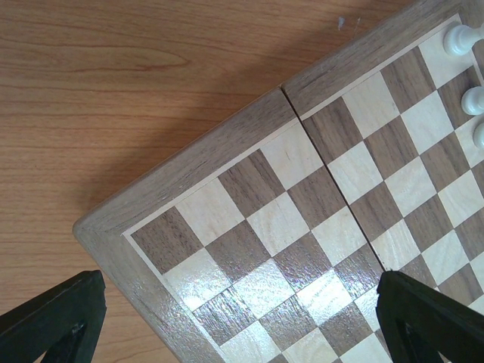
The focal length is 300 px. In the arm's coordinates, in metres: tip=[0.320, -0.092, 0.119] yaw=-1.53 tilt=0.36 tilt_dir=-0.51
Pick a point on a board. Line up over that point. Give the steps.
Board: at (251, 249)
Spot straight below the gripper: (215, 224)
Error right in the picture ≈ 0.022 m
Error up in the picture ≈ -0.017 m
Picture right, in the arm's axes = (cos(yaw), sin(yaw)) = (cos(-1.53), sin(-1.53)) = (0.041, -0.999)
Picture up, in the arm's axes = (-sin(yaw), cos(yaw)) = (0.999, 0.041)
Move = error right × picture right + error up × picture up = 0.022 × (0.041, -0.999) + (-0.017) × (0.999, 0.041) = (-0.016, -0.023) m
Target = tip + move = (0.320, -0.092) + (-0.016, -0.023) = (0.304, -0.115) m
Distance to move = √((-0.016)² + (-0.023)²) = 0.028 m
Lined up to begin with (within 0.02 m)? 0.028 ≥ 0.02, so no
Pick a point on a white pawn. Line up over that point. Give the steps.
White pawn: at (461, 38)
Spot straight below the gripper: (215, 224)
Error right in the picture ≈ 0.154 m
Error up in the picture ≈ 0.111 m
Picture right, in the arm's axes = (cos(yaw), sin(yaw)) = (cos(-1.53), sin(-1.53)) = (0.041, -0.999)
Picture up, in the arm's axes = (-sin(yaw), cos(yaw)) = (0.999, 0.041)
Move = error right × picture right + error up × picture up = 0.154 × (0.041, -0.999) + 0.111 × (0.999, 0.041) = (0.117, -0.149) m
Target = tip + move = (0.320, -0.092) + (0.117, -0.149) = (0.437, -0.241) m
Distance to move = √(0.117² + (-0.149)²) = 0.189 m
Lined up to begin with (within 0.02 m)? 0.189 ≥ 0.02, so no
